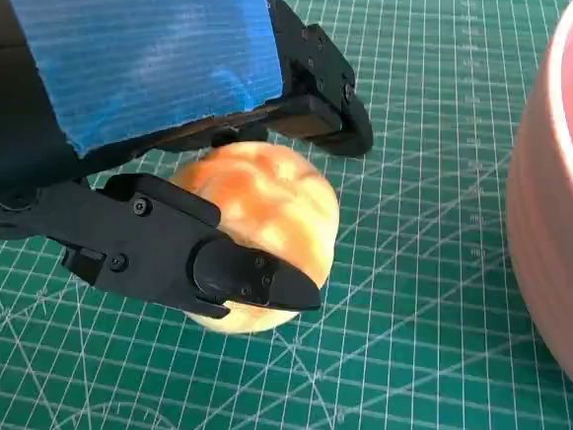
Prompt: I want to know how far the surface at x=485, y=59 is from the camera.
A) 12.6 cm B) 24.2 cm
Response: B

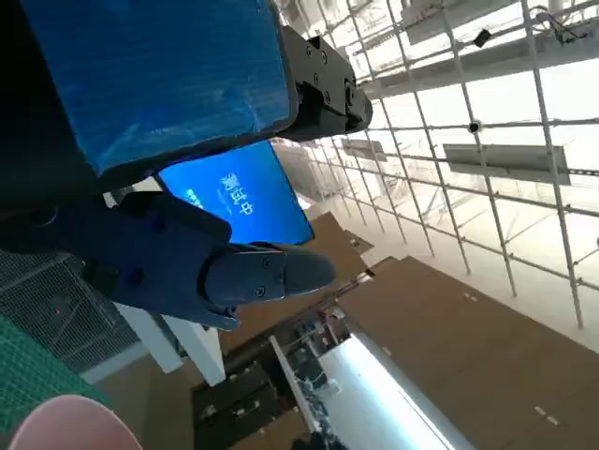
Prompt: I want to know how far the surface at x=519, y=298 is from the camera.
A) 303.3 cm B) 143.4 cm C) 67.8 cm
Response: A

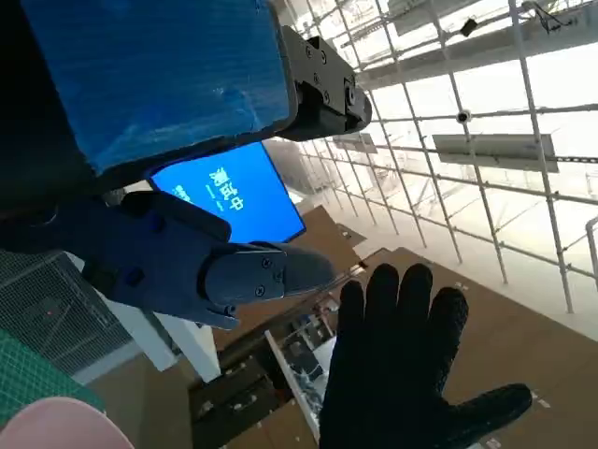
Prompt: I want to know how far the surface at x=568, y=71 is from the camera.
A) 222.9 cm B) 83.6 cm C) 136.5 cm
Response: A

